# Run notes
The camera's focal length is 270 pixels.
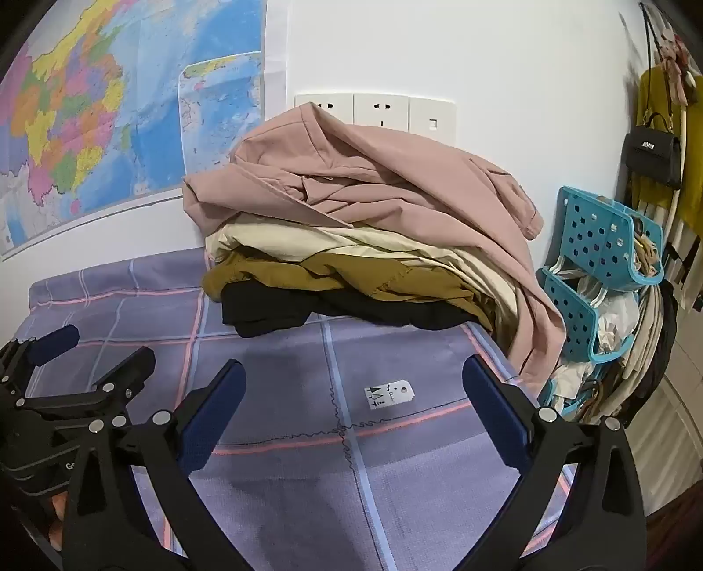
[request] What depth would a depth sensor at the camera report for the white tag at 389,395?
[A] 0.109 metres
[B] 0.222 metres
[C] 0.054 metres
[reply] B
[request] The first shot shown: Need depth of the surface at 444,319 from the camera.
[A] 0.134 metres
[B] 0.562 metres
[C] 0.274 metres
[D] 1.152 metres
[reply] C
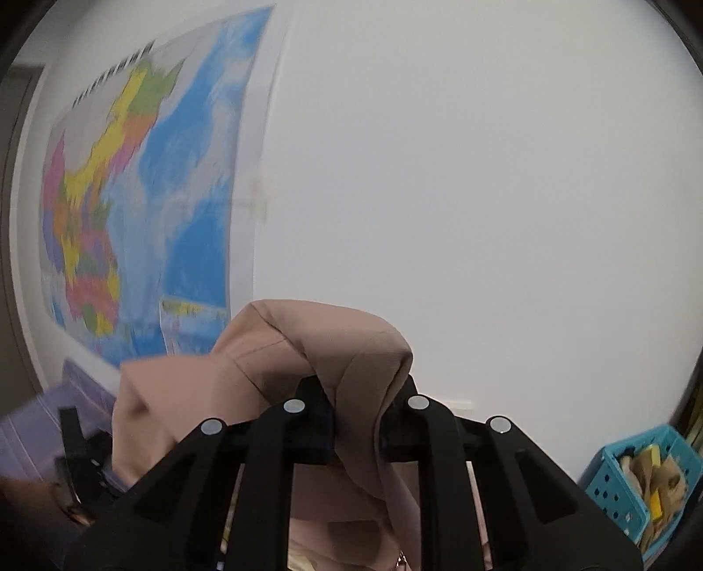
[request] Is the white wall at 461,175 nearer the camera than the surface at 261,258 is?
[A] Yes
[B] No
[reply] A
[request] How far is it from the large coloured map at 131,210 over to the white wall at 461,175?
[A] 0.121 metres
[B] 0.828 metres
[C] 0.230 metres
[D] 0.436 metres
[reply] D
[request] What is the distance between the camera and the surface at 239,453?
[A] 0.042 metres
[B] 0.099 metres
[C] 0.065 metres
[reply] C
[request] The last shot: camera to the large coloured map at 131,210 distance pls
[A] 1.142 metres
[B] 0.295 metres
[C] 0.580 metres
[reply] B
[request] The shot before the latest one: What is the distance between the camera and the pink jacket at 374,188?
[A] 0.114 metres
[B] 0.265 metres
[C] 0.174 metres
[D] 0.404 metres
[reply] B
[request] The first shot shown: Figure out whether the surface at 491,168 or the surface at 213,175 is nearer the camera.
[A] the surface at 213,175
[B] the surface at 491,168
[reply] A
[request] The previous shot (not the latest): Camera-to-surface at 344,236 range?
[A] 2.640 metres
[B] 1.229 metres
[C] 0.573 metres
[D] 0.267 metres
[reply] D
